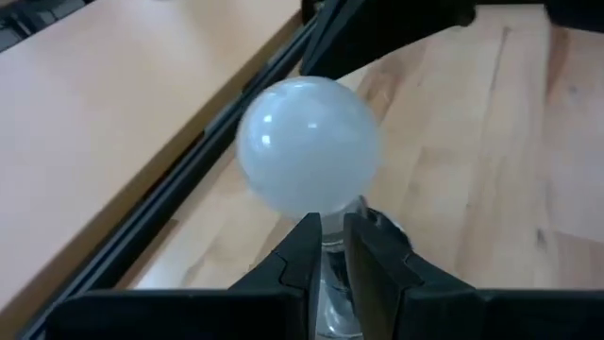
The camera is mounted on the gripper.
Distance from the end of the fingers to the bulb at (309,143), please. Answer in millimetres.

approximately 31mm

